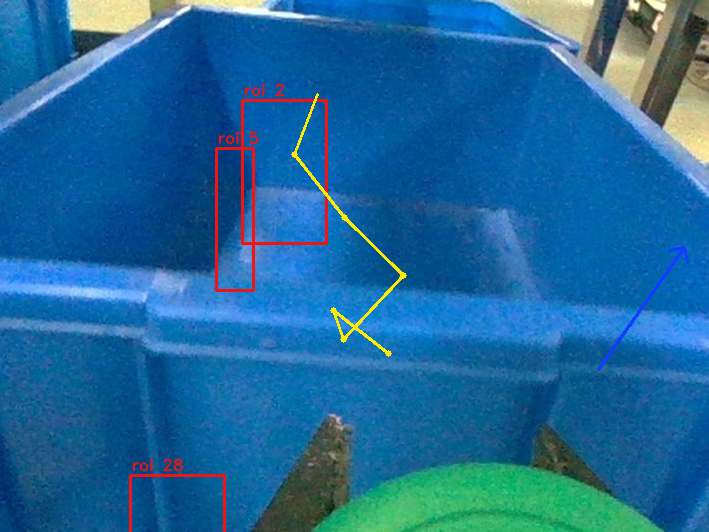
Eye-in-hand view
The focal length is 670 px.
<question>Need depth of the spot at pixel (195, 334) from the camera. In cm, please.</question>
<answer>19.2 cm.</answer>
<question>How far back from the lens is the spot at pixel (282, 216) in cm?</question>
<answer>62.9 cm.</answer>
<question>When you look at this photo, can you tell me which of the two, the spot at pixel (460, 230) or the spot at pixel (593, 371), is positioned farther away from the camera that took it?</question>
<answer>The spot at pixel (460, 230).</answer>
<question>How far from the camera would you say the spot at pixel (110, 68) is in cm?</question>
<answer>42.4 cm.</answer>
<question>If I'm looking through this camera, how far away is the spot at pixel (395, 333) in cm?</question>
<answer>18.9 cm.</answer>
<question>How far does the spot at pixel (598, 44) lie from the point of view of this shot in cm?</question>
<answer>99.8 cm.</answer>
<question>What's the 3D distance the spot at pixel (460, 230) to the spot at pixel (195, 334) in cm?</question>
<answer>47.6 cm.</answer>
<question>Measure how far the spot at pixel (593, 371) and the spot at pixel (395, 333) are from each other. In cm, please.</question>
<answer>6.2 cm.</answer>
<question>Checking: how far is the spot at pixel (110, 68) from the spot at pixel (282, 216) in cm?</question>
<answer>23.5 cm.</answer>
